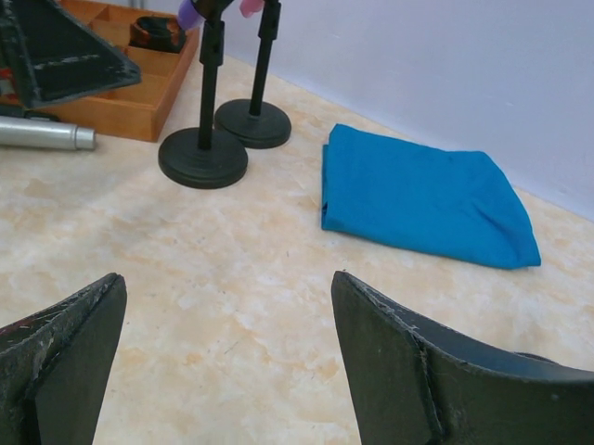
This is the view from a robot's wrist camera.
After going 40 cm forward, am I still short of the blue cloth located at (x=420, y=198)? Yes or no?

no

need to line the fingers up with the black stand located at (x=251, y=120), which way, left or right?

right

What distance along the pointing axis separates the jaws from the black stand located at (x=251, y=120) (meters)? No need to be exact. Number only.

0.40

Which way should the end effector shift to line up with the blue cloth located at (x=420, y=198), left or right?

right

